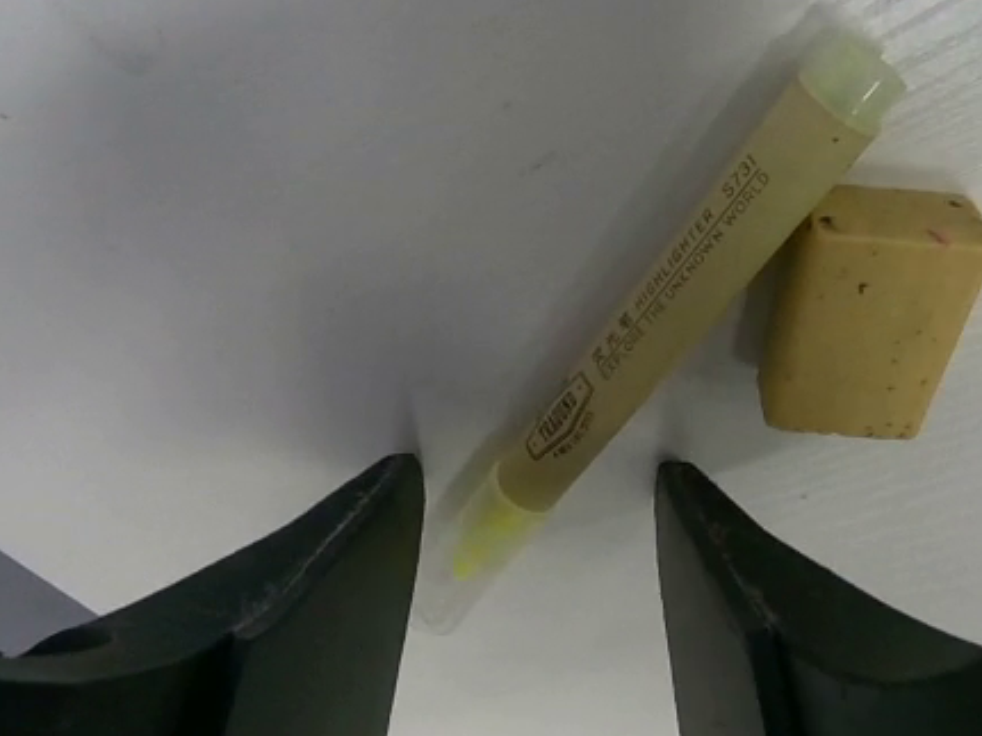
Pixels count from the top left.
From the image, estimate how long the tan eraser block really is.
Roughly 34 mm.
